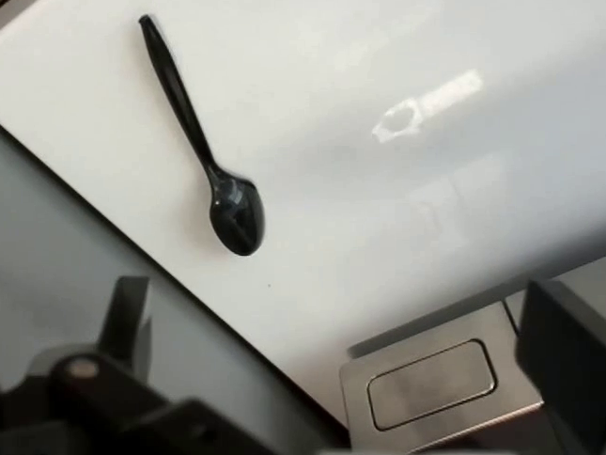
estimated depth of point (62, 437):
10.9 cm
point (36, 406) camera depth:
10.8 cm
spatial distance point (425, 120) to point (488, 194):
5.9 cm
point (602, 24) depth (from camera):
30.0 cm
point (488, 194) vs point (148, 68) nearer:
Point (148, 68)
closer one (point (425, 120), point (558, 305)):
Point (558, 305)
